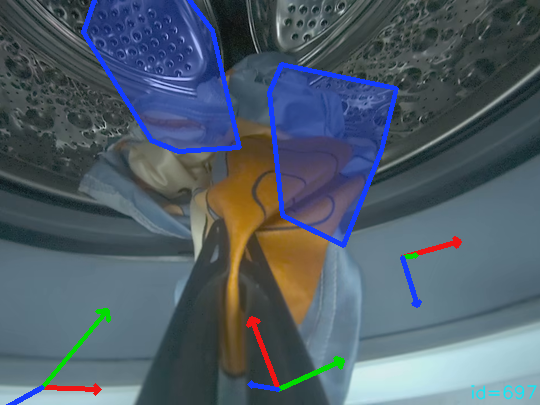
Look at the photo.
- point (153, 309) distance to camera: 15.6 centimeters
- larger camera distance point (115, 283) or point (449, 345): point (115, 283)
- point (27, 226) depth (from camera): 14.7 centimeters
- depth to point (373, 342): 12.9 centimeters
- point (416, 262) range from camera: 13.4 centimeters
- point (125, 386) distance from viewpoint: 13.3 centimeters
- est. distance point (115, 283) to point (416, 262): 16.0 centimeters
